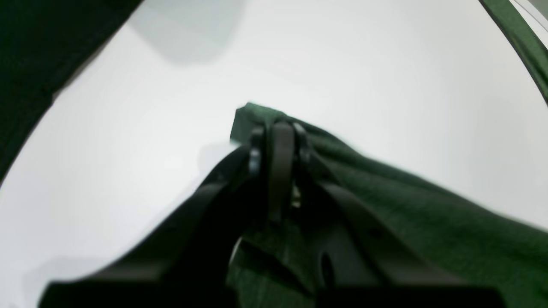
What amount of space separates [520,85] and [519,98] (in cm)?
2.2

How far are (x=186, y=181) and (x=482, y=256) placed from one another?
218 mm

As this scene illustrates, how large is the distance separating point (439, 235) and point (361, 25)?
8.66 inches

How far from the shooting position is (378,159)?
194mm

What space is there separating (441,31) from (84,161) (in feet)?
1.250

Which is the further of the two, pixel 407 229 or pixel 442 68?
pixel 442 68

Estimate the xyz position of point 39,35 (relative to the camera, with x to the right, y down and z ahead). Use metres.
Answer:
(-0.180, -0.091, 0.170)

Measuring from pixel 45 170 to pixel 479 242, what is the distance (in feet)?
0.977

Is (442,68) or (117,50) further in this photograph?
(442,68)

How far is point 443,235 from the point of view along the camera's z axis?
0.164 metres

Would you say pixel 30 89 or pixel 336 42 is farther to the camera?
pixel 336 42

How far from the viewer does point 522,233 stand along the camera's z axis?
0.556ft

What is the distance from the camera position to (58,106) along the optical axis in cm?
15.7

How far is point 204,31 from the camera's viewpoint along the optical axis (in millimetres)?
207

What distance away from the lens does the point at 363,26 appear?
253 millimetres

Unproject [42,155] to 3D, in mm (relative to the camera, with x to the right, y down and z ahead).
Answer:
(-150, -1, 145)

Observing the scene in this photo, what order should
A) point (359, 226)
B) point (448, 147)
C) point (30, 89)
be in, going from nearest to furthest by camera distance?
point (359, 226)
point (30, 89)
point (448, 147)

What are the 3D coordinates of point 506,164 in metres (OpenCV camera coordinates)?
(0.221, 0.007, 0.222)

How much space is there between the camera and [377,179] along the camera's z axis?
168 mm

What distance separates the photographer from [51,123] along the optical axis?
0.153 meters

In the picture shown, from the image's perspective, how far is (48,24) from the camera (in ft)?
0.572

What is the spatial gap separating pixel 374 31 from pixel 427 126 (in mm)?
119

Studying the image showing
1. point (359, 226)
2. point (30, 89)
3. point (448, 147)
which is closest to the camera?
point (359, 226)
